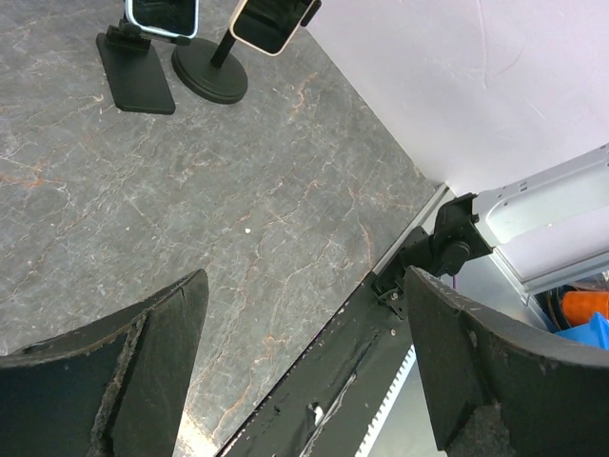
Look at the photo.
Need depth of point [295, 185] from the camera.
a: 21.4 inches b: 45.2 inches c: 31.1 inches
a: 21.4 inches
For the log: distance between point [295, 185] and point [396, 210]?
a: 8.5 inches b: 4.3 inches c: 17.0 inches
a: 8.5 inches
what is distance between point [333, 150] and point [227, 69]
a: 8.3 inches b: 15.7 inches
a: 8.3 inches
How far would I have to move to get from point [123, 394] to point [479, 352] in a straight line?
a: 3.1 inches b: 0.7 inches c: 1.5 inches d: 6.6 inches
a: 3.1 inches
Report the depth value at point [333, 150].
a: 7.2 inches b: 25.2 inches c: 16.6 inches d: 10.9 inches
b: 25.2 inches
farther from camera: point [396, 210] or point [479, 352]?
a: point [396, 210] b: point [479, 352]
a: point [396, 210]
